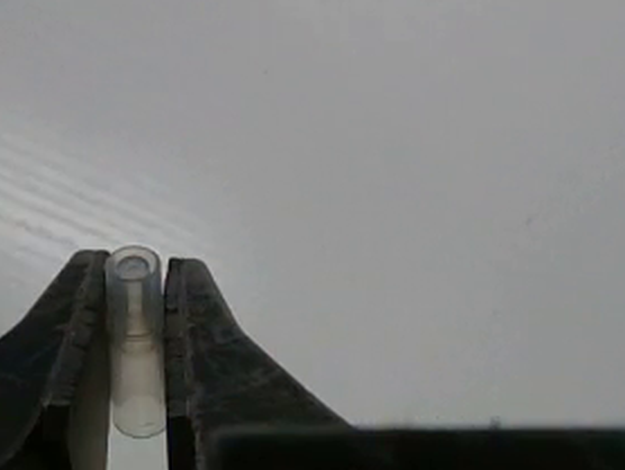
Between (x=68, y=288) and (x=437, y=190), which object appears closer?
(x=68, y=288)

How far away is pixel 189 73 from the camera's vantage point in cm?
32.6

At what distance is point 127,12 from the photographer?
30.5 centimetres

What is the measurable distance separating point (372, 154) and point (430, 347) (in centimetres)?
10.1

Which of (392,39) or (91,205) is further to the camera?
(392,39)

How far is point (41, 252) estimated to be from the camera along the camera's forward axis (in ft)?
0.976

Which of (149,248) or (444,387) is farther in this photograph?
(444,387)

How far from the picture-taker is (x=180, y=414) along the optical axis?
8.1 centimetres

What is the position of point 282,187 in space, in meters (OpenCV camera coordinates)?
(-0.013, -0.019, 0.361)

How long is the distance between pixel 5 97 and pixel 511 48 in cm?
25.7

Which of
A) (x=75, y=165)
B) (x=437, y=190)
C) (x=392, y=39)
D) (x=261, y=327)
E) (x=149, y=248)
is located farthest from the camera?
(x=437, y=190)

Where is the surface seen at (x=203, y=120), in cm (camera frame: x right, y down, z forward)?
(-4.2, -4.4, 33.2)

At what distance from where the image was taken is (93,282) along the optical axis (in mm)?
123

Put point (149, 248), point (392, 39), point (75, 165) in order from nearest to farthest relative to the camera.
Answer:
point (75, 165)
point (149, 248)
point (392, 39)

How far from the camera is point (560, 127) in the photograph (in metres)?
0.473

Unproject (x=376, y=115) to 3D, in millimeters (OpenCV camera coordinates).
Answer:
(27, -52, 389)

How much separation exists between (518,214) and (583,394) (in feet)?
0.396

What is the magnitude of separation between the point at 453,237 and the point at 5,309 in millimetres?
221

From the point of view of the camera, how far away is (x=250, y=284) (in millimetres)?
358

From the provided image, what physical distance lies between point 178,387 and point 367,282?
313 millimetres

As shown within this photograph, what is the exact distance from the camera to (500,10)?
43.2 cm

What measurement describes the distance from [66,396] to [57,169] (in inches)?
8.89

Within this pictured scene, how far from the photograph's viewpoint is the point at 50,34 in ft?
0.945
